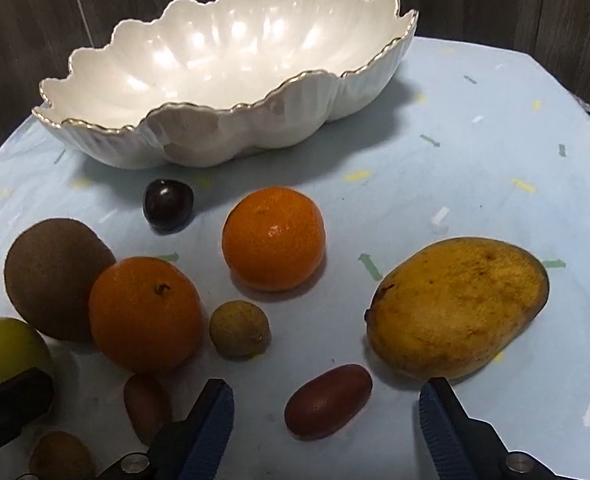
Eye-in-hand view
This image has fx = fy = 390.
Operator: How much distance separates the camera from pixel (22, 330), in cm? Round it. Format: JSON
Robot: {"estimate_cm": 13}
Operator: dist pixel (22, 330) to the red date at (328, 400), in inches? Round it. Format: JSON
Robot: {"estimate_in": 5}
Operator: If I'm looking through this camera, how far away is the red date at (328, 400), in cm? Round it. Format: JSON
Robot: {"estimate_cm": 12}
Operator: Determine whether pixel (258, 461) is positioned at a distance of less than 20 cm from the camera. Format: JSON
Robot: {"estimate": true}
